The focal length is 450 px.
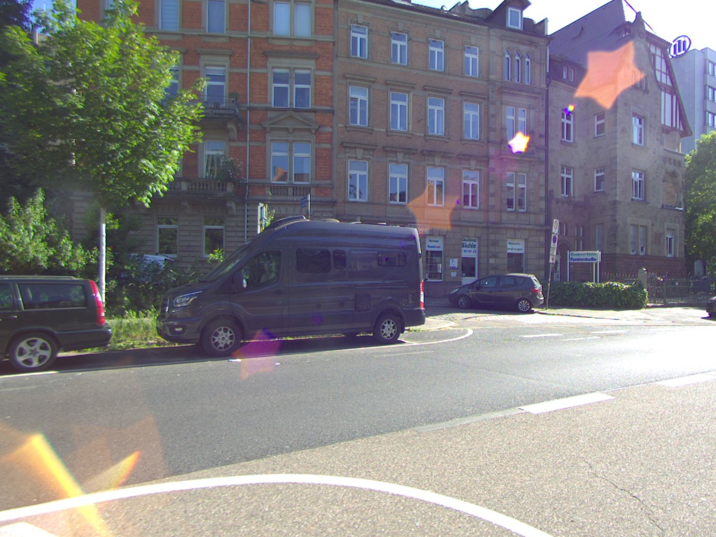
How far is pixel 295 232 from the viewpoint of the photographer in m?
9.29

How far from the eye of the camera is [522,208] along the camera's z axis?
89.7ft

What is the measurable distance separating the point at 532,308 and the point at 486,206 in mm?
8267

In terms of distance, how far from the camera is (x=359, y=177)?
2703 cm

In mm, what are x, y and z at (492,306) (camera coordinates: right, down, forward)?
(6322, 1717, 20798)

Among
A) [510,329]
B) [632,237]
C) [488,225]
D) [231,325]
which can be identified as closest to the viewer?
[231,325]

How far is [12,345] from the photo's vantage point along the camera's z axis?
22.6 ft

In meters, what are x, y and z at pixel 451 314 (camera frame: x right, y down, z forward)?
(3.67, 1.71, 17.36)

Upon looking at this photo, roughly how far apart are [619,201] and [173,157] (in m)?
28.3

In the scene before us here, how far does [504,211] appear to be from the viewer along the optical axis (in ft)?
87.7

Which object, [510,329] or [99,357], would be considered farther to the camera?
[510,329]

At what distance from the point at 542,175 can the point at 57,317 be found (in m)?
26.9

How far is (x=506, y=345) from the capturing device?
10341 mm

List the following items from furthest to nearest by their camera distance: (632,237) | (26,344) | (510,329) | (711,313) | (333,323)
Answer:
(632,237) → (711,313) → (510,329) → (333,323) → (26,344)

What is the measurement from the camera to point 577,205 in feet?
95.6

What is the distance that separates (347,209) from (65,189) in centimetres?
1557

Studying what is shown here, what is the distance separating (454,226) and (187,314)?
19962 mm

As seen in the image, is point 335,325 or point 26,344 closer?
point 26,344

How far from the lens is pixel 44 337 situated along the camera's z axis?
282 inches

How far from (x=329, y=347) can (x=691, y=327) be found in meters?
13.1

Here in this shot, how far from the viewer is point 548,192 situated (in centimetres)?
2783

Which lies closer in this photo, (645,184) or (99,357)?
(99,357)

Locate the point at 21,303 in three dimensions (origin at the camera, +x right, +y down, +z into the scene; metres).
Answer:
(-6.02, 0.61, 8.13)
